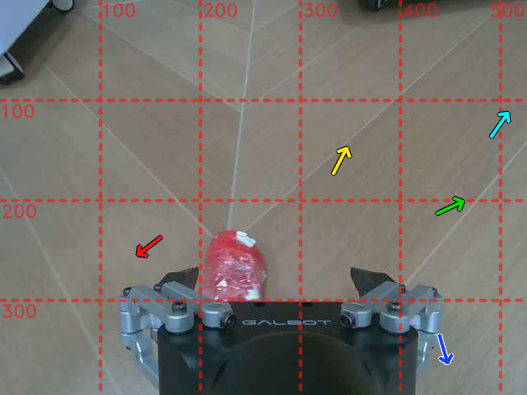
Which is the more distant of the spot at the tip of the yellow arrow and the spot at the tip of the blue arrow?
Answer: the spot at the tip of the yellow arrow
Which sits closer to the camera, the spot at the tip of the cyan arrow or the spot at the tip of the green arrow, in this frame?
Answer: the spot at the tip of the green arrow
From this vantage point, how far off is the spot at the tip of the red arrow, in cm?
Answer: around 32.6 centimetres
